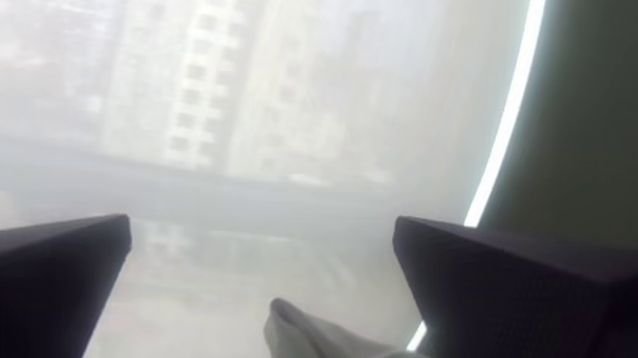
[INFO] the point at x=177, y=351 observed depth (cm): 50.4
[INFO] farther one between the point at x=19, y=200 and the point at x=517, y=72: point at x=517, y=72
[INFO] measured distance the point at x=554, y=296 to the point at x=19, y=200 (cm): 58.4
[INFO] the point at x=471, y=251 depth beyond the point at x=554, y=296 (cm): 2.2
